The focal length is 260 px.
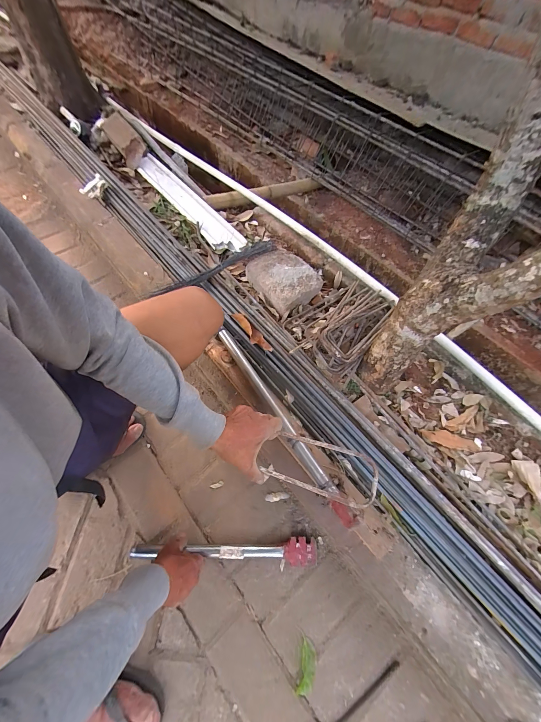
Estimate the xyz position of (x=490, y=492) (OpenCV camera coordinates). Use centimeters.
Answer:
(51.1, 30.6, 62.0)

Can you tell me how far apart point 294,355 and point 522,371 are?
94.2 centimetres

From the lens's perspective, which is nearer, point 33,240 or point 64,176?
point 33,240

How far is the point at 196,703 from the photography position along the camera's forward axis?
470 mm

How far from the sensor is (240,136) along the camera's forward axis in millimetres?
1345

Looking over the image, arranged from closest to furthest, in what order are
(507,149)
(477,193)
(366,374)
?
(507,149)
(477,193)
(366,374)

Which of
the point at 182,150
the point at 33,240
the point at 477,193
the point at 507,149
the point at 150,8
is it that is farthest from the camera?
the point at 150,8

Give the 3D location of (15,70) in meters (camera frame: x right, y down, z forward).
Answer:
(-1.073, -1.221, 1.116)

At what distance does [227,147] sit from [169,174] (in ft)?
1.85

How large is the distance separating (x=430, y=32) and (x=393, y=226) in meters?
0.72

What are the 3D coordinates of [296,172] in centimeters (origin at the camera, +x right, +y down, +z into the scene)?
(12.7, -93.2, 132.2)

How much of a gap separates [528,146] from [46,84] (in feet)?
4.84

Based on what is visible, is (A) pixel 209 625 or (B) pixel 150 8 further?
(B) pixel 150 8

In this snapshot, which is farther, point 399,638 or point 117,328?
point 399,638

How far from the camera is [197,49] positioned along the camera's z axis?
1.19 metres

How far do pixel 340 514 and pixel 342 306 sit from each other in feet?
1.85

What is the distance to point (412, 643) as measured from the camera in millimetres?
522

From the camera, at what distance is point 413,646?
52.0cm

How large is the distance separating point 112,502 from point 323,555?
0.50 meters

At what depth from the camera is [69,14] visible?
1.49 m

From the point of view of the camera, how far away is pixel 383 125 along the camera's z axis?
110.9 centimetres

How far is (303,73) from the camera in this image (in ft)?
3.32

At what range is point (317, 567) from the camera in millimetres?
579
